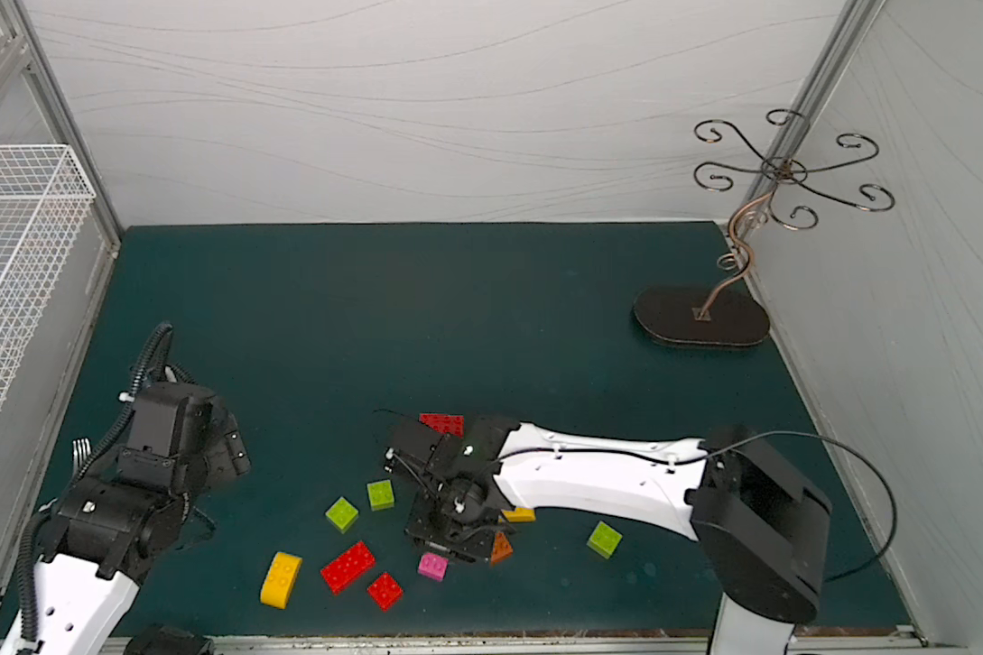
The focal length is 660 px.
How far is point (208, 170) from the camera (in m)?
1.159
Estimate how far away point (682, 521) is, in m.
0.490
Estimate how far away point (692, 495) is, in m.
0.480
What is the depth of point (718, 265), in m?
1.006
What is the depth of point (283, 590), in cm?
81.4
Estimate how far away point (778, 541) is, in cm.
46.9
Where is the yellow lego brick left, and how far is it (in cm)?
(284, 568), 83.2 cm
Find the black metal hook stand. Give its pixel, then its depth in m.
(678, 314), 1.100 m
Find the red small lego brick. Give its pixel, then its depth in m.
(385, 591), 0.813 m
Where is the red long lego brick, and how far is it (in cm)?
(344, 572), 82.6 cm
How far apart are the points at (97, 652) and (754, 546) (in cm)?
47.4
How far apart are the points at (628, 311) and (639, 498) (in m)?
0.654
